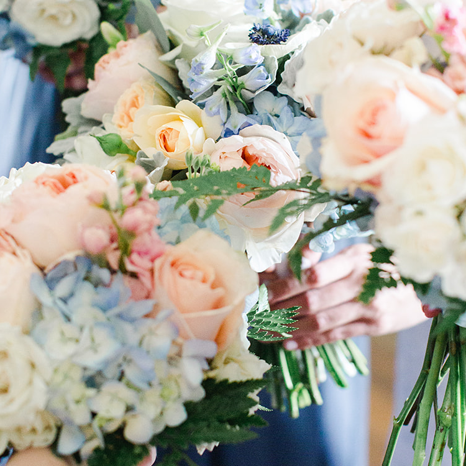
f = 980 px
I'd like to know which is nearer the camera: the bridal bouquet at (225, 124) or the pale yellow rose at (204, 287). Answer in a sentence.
When the bridal bouquet at (225, 124) and the pale yellow rose at (204, 287) are compared by distance to the camera, the closer is the pale yellow rose.
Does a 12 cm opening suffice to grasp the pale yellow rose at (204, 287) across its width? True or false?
true
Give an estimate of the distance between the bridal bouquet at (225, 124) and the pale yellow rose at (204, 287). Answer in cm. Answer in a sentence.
The bridal bouquet at (225, 124) and the pale yellow rose at (204, 287) are 22.7 cm apart.
